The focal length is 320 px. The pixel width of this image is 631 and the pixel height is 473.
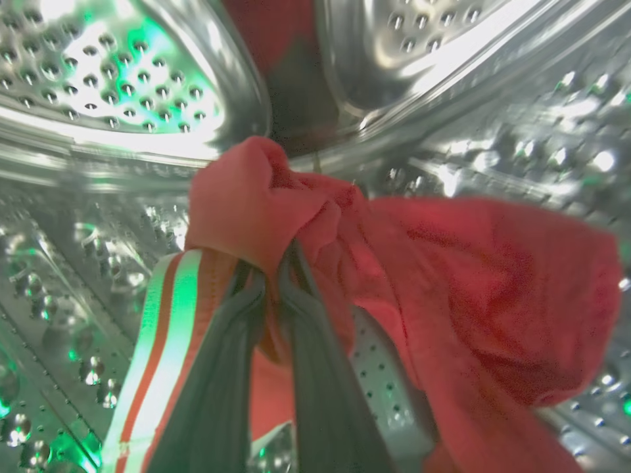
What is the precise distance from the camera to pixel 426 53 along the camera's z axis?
226 mm

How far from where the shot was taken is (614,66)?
19.7cm

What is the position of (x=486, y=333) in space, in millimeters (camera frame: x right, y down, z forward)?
(90, 51, 183)

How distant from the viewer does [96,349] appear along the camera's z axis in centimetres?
17.7

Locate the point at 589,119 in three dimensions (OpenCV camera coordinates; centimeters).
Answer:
(16.1, -6.9, 20.1)

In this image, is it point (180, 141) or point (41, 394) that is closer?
point (41, 394)

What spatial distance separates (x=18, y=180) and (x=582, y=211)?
0.342 meters

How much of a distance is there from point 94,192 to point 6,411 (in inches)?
5.43

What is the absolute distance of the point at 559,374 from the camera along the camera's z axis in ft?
0.550

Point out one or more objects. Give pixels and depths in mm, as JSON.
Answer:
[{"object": "drum", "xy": [23, 263], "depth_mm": 172}]

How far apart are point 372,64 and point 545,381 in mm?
214

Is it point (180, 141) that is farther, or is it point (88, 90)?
point (180, 141)

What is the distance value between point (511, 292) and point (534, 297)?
0.011 meters

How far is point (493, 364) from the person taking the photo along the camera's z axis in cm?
17.9

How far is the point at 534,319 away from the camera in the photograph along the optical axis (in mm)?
176

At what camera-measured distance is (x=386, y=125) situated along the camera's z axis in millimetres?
261

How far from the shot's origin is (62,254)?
0.186m

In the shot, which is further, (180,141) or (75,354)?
(180,141)
